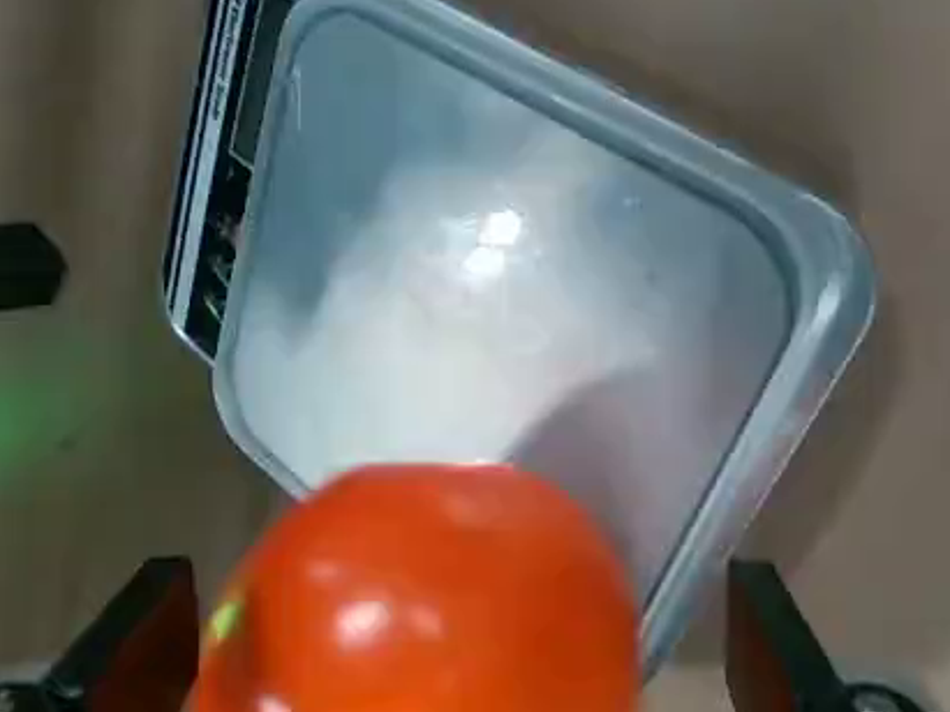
Prompt: I need to point straight at the tomato at 407,641. How much left/right, how much up/down? Give it in centimetres. No need to be exact.
Response: 1 cm to the left / 1 cm down

